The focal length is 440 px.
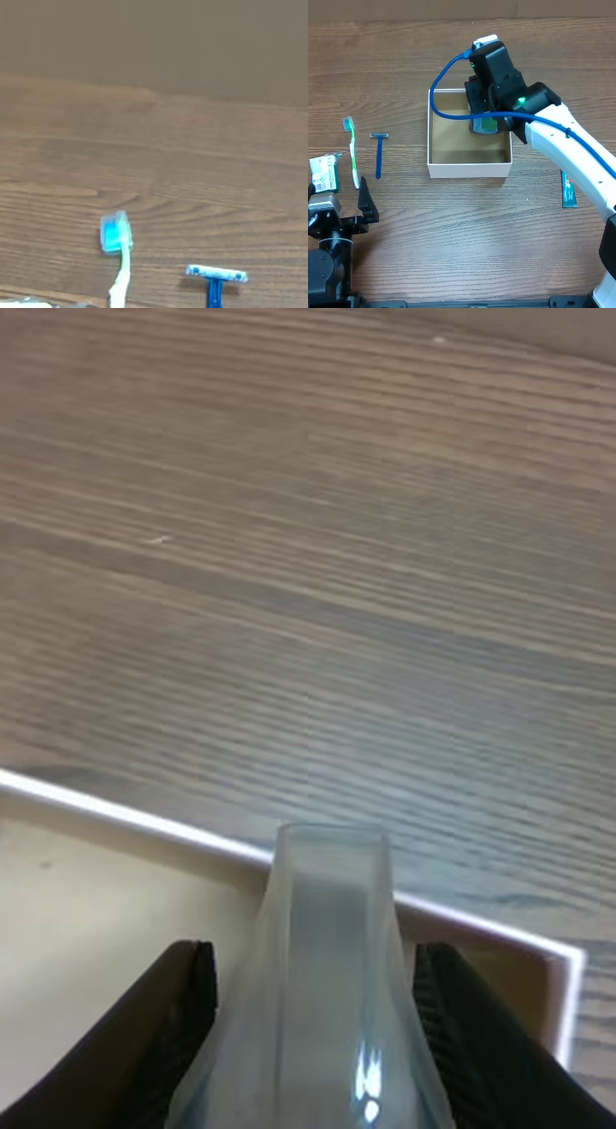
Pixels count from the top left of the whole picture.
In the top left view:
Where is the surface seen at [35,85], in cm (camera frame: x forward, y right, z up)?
(60.4, -16.4, 9.6)

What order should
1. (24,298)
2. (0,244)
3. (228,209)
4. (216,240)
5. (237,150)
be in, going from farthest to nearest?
(237,150)
(228,209)
(216,240)
(0,244)
(24,298)

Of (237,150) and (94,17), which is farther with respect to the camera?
(94,17)

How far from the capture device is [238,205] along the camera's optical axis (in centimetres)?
40.6

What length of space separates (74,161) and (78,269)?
149 mm

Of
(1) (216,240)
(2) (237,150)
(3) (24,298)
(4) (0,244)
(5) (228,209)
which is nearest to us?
(3) (24,298)

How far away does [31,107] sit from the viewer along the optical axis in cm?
54.2

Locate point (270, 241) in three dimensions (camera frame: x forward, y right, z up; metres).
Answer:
(0.366, 0.099, -0.074)

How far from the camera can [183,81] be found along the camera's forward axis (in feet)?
1.99

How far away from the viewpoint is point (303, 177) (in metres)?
0.46

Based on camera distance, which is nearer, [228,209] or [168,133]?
[228,209]

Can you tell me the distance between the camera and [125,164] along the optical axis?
45.0cm

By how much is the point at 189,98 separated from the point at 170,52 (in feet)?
0.22

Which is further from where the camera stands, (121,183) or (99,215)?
(121,183)

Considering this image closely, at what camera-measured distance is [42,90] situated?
0.59 meters

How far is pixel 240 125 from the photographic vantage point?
54.7cm

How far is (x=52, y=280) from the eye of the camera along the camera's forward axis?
1.025 ft

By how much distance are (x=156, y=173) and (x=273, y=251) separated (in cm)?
14.1

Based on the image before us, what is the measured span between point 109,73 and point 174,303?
0.39 metres

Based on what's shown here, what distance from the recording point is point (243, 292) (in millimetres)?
317

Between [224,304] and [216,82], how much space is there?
1.189ft

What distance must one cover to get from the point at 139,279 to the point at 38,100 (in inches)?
12.67

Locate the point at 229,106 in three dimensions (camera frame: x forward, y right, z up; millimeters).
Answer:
(593, 103, 65)
